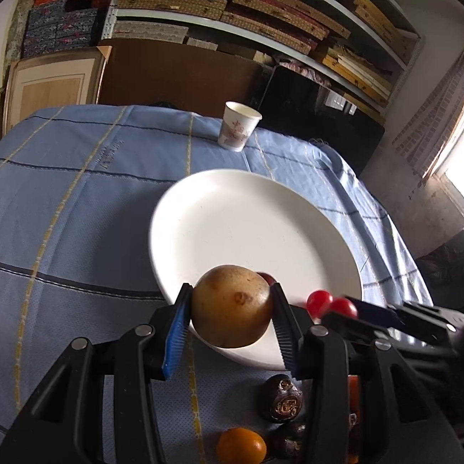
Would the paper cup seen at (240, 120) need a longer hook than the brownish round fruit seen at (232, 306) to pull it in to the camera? yes
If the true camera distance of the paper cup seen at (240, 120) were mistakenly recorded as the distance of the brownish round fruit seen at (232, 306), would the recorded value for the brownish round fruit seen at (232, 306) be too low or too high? too high
